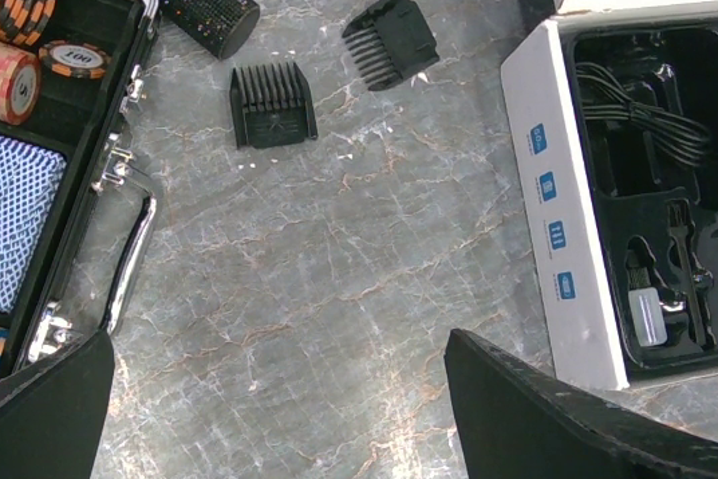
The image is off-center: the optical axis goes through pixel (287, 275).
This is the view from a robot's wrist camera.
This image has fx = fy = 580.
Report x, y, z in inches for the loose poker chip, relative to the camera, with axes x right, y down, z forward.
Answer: (-4.6, -4.7, 12.6)
